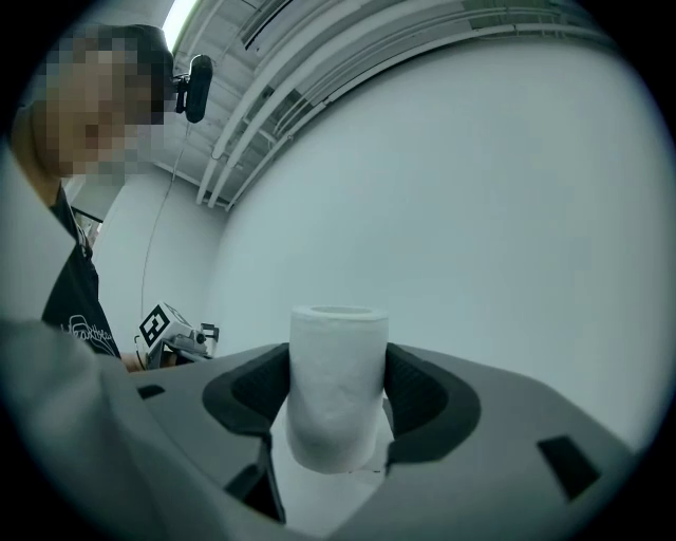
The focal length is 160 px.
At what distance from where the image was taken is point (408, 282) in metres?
0.261

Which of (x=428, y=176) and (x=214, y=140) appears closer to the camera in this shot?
(x=428, y=176)

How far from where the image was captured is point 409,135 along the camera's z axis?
0.356 metres

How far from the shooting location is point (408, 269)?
26.7 cm

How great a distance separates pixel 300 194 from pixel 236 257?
71.1 centimetres

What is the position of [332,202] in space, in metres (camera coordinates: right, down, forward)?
(-0.019, -0.203, 0.475)

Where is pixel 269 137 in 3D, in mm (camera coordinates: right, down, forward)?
(-571, -1083, 1054)

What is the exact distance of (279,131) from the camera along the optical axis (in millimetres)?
1054

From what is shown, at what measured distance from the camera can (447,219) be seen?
24.5cm

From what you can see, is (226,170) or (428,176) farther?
(226,170)

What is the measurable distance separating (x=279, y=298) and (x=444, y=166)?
57.0cm

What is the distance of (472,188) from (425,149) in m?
0.173

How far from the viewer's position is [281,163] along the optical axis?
107.7 centimetres

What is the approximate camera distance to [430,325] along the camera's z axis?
0.712 ft

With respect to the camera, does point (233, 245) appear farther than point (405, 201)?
Yes

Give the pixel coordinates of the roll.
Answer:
(339,386)

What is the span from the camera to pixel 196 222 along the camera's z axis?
1.676 metres

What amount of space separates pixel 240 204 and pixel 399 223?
1.933 metres
